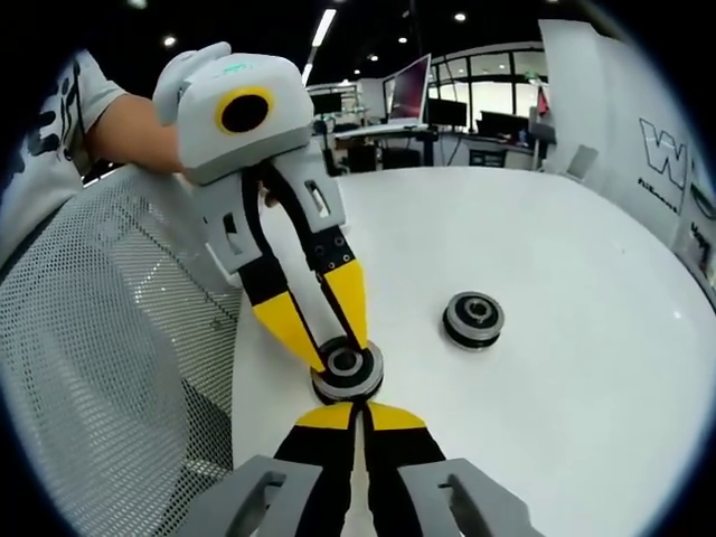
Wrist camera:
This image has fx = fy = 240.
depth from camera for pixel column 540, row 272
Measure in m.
0.196 meters, roughly.
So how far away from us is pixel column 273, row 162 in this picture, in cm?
Looks like 10.7 centimeters.
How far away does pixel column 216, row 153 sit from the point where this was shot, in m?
Close to 0.078 meters.
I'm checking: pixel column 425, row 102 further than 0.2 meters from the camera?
Yes
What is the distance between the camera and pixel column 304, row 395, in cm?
It's about 13.1 centimeters away.
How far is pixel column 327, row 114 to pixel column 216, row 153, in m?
About 3.608 meters apart.
